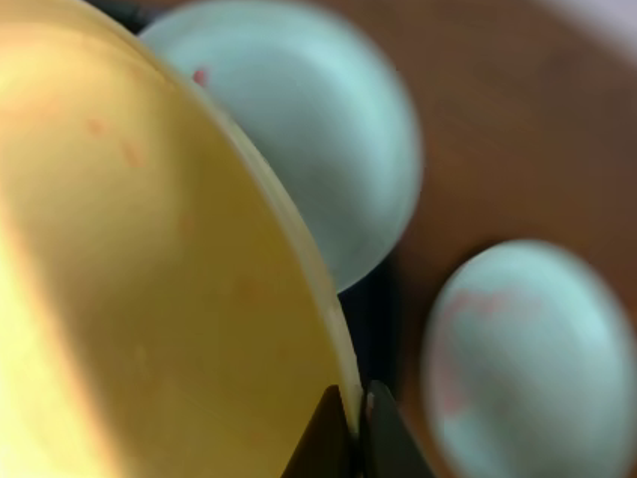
Determine the distance from the point at 630,52 to the point at 487,45. Use inches.
=> ~7.8 inches
Camera distance of the point at 487,45, in inches?
=> I'd say 16.6 inches.
Which is closer to the camera if you compare the point at 112,427 and the point at 630,52?
=> The point at 112,427 is closer to the camera.
